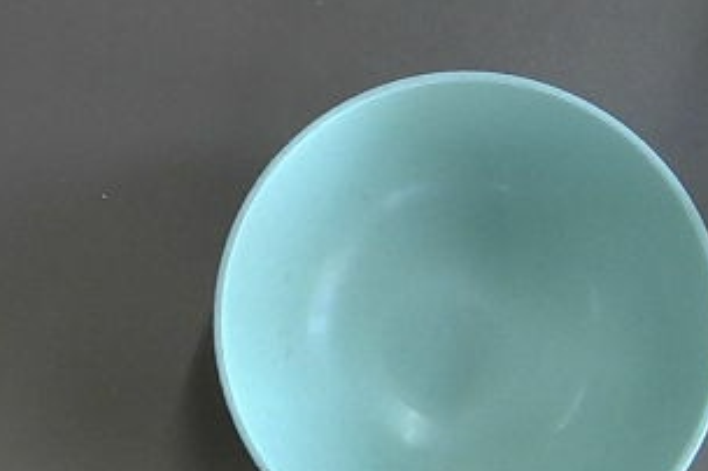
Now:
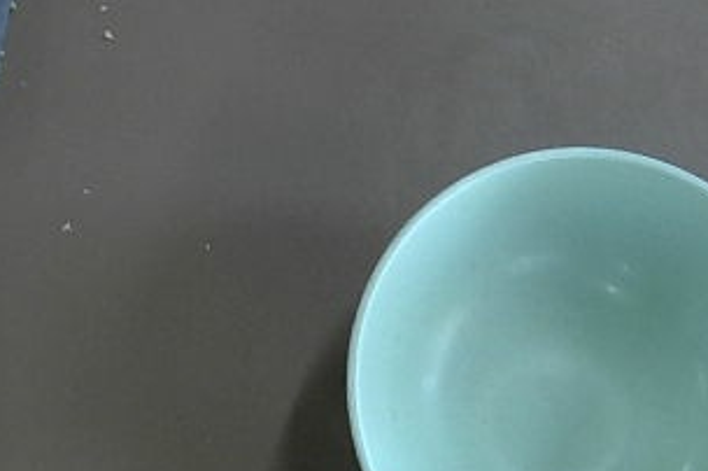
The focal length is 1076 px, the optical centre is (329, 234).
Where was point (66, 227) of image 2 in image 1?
out of view
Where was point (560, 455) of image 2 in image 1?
[463, 383]
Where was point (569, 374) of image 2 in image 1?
[469, 301]
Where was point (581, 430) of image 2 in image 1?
[483, 356]
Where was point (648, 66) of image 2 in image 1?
out of view
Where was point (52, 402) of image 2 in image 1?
out of view
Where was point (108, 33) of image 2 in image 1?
out of view
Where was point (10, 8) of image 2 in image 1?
out of view
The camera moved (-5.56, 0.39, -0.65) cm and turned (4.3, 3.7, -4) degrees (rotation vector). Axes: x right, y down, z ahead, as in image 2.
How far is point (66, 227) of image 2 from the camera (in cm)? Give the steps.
In image 1: out of view, so can't triangulate
Depth ≈ 35.2 cm
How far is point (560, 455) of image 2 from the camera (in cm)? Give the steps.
In image 1: (463, 383)
Lens distortion: small
Corrected for the turn = (463, 383) rotated by (-4.3, -3.7, 4) degrees = (381, 472)
Parallax in x = 381 - 560 = -179 px
Pixels from centre = 381 - 329 = 52 px
Depth = (focal length · move right - pixels from centre · move ahead) / parallax = (1076 · (-5.56) - 52 · (-0.65)) / (-179) = (-5982.56 - (-33.8)) / (-179) = -5948.76 / (-179) = 33.2 cm
